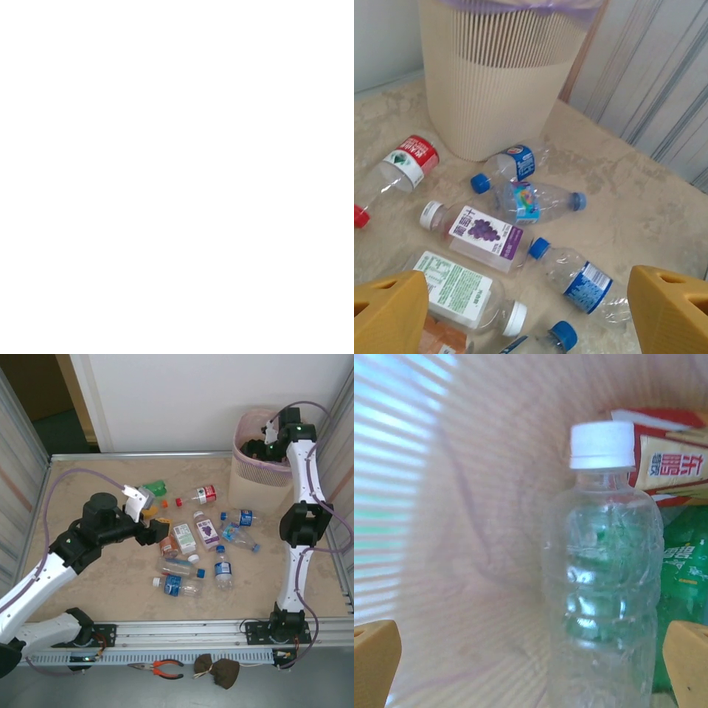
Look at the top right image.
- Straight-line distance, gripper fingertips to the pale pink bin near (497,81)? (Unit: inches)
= 14.1
